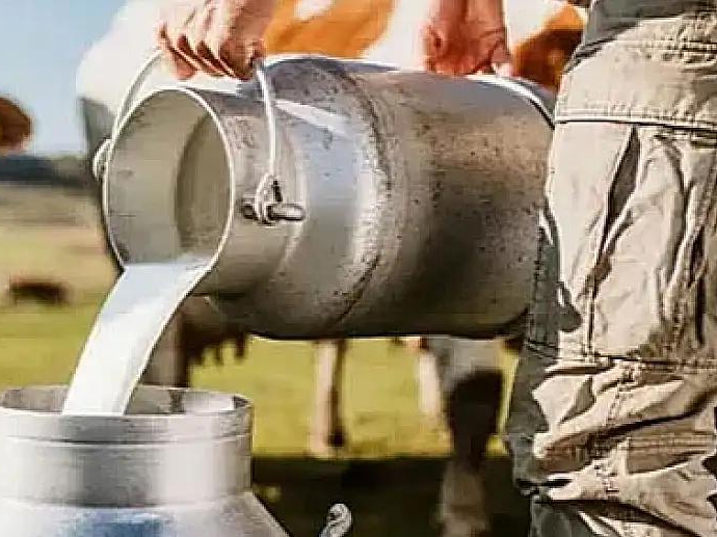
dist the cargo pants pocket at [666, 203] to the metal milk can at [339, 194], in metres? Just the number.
0.30

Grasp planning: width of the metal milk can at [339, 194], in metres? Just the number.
0.24

